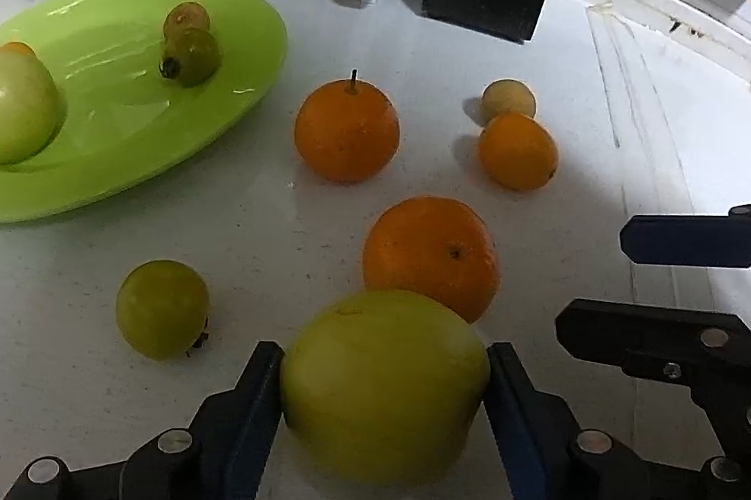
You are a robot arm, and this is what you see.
Input: If someone meant to list the pale round fruit seen at x=14, y=109 and the yellow-green fruit seen at x=386, y=377 from right to left but mistakenly went left to right, which would they name first, the pale round fruit seen at x=14, y=109 or the yellow-green fruit seen at x=386, y=377?
Output: the pale round fruit
Input: For a narrow frame that holds only half the photo, left or right, which half should go in so the part of the green plate seen at x=132, y=123 is included?
Output: left
Input: Would moving the pale round fruit seen at x=14, y=109 rightward in the camera view bring it horizontally closer to the yellow-green fruit seen at x=386, y=377?
Output: yes
Input: If this photo were printed on thin paper and viewed from the front, which side would the green plate seen at x=132, y=123 be on, right or left?
Output: left
